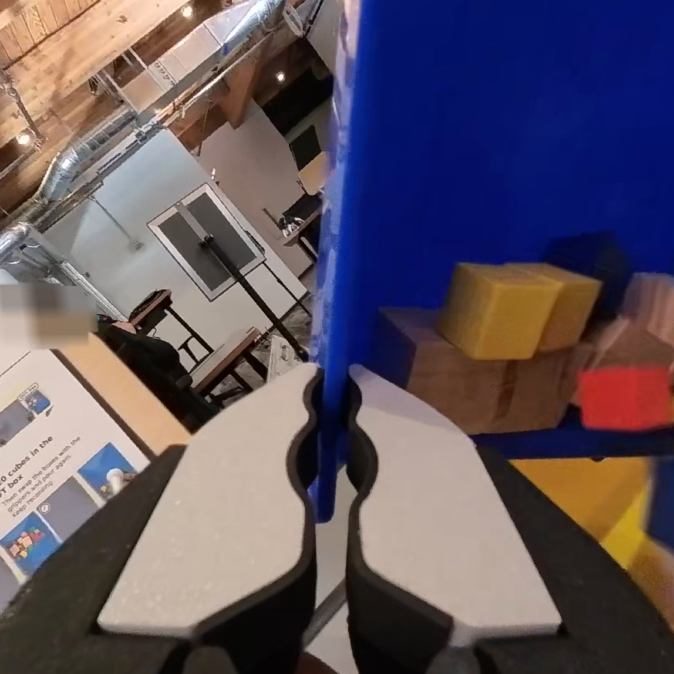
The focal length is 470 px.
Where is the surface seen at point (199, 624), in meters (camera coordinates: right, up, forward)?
(-0.018, -0.039, 0.058)

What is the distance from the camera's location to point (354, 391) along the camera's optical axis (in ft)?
0.373

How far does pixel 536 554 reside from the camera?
68 millimetres

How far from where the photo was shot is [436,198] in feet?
0.607

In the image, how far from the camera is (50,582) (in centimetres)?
6.4

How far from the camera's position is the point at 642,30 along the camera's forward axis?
19.2 cm

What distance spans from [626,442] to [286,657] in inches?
8.37

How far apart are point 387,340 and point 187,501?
0.111 meters

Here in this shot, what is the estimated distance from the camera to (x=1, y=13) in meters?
3.428

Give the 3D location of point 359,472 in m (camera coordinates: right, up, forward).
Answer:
(0.005, -0.031, 0.101)

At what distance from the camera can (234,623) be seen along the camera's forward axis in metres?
0.059

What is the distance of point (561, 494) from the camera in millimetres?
257

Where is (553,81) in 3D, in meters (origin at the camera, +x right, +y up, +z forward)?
(0.078, 0.089, 0.187)

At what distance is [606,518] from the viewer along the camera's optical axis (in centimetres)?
24.7
